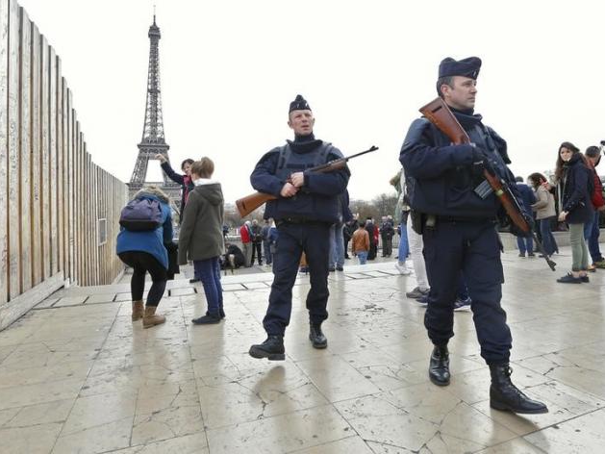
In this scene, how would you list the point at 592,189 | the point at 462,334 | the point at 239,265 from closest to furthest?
1. the point at 462,334
2. the point at 592,189
3. the point at 239,265

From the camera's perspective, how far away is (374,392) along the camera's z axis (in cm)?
205

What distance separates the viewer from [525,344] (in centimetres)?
277

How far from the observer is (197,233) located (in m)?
3.80

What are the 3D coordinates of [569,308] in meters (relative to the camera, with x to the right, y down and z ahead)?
(2.68, 0.81, 3.78)

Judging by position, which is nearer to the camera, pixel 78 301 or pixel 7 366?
pixel 7 366

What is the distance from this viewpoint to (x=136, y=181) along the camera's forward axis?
4617cm

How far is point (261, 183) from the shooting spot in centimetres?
266

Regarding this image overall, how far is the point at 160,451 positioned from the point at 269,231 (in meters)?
10.3

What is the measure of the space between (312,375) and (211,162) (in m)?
2.44

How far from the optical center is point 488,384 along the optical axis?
6.97 ft

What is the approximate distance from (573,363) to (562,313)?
1.43 meters

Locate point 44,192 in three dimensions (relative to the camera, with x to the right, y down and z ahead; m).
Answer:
(-3.30, -0.44, 4.86)

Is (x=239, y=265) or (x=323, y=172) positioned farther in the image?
(x=239, y=265)

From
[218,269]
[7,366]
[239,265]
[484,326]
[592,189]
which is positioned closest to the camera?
[484,326]

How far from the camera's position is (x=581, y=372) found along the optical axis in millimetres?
2254

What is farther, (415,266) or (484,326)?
(415,266)

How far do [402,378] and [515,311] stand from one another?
216 centimetres

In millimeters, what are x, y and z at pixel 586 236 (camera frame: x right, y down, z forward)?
(4059, 130, 5395)

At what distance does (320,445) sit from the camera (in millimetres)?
1594

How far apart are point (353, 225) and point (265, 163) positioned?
522 inches

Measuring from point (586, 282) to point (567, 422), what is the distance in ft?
14.0

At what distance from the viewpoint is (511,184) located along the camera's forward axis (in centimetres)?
210
